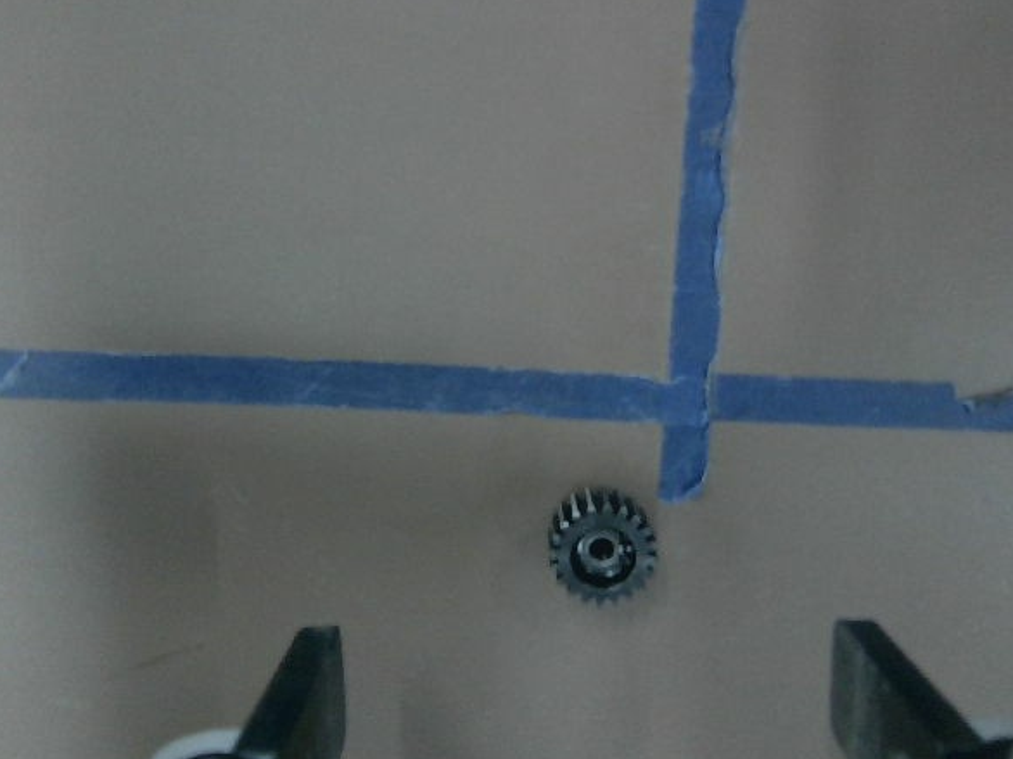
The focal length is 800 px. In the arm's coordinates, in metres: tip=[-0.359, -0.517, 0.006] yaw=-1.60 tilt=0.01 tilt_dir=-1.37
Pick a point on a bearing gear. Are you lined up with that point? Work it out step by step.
Bearing gear: at (602, 547)
Where the gripper would land: (576, 611)
Error right in the image ≈ 0.006 m
Error up in the image ≈ 0.016 m
Image right, in the arm's axes = (cos(yaw), sin(yaw)) = (cos(-1.60), sin(-1.60)) = (-0.029, -1.000)
Image up, in the arm's axes = (-sin(yaw), cos(yaw)) = (1.000, -0.029)
Move = error right * image right + error up * image up = 0.006 * (-0.029, -1.000) + 0.016 * (1.000, -0.029) = (0.016, -0.006) m
New position = tip + move = (-0.359, -0.517) + (0.016, -0.006) = (-0.343, -0.523) m
Length of the move = sqrt(0.016^2 + (-0.006)^2) = 0.017 m
Lined up (within 0.02 m)? 0.017 < 0.02, so yes
